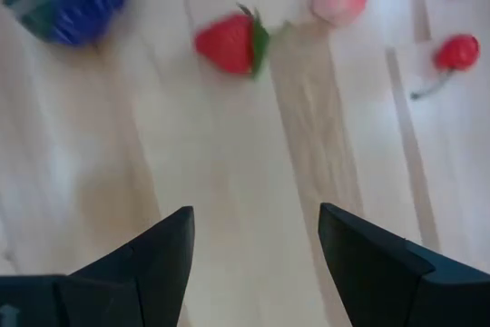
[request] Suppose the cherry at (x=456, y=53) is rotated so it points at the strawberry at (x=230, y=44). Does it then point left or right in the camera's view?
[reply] Left.
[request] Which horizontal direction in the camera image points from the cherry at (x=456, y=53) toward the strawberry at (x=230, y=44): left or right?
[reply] Left.
